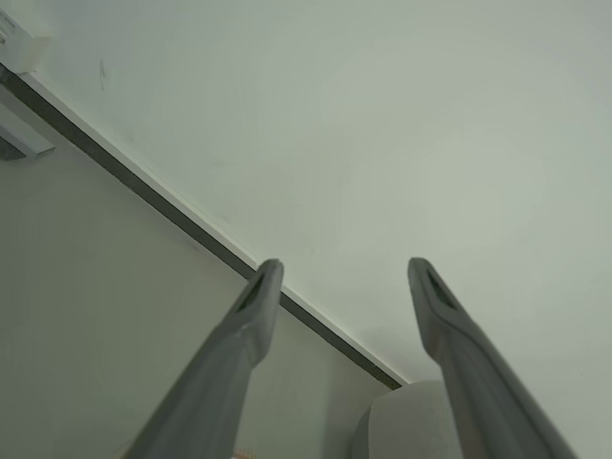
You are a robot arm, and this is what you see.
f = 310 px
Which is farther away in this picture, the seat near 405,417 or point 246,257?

point 246,257

